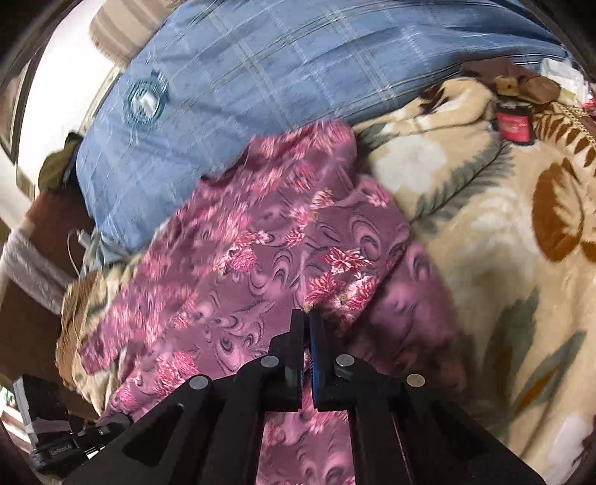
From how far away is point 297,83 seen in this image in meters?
0.26

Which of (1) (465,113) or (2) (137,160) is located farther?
(2) (137,160)

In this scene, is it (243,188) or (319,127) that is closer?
(319,127)

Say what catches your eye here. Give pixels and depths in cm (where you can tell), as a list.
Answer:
- blue checked pillow (279,67): 25.3 cm
- dark red jar (513,124)

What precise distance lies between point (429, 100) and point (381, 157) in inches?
4.71

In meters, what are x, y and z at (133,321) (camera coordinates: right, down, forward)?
(-0.294, 0.115, 0.308)

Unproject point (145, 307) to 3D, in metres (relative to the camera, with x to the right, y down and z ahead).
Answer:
(-0.244, 0.081, 0.288)

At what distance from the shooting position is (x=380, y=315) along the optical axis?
13.2 centimetres

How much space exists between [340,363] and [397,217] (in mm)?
123

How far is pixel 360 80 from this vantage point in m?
0.24

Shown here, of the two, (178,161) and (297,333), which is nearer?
(297,333)

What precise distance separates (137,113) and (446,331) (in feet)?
1.93

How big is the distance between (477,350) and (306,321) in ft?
0.38

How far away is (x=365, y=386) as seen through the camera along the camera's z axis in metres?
0.07

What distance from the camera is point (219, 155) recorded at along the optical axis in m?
0.35

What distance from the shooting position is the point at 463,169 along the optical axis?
18.7 cm

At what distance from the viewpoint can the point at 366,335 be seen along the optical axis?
0.13 metres

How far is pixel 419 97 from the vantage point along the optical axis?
227 mm
